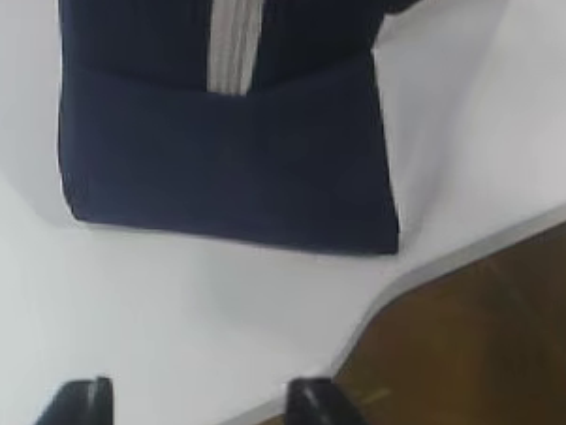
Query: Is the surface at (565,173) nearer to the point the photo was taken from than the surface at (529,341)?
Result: Yes.
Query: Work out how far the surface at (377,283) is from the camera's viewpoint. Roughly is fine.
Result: About 15 inches from the camera.
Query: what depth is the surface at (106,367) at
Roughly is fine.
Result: Maybe 14 inches.
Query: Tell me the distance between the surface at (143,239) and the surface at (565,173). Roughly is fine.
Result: Roughly 7 inches.
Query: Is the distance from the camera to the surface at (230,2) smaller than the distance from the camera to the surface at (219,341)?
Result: Yes.
